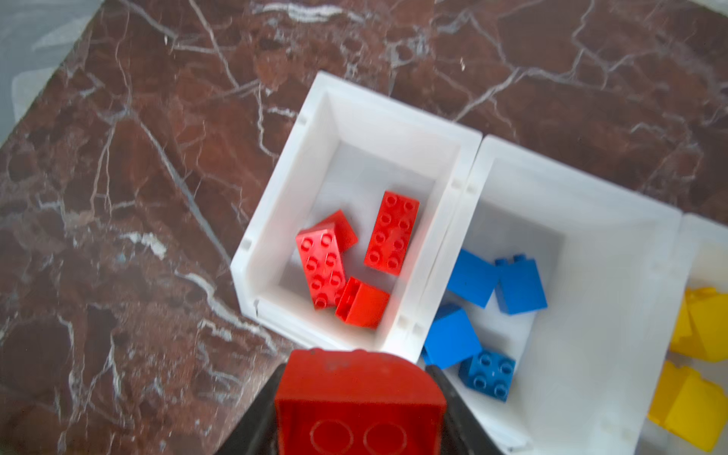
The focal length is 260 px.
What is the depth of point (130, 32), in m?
0.293
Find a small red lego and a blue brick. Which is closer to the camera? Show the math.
Small red lego: pixel (388, 243), depth ≈ 22.1 cm
Blue brick: pixel (474, 277), depth ≈ 19.8 cm
Compare the depths: 19.8 < 22.1
Closer: blue brick
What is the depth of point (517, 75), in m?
0.249
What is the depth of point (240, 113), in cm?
27.0
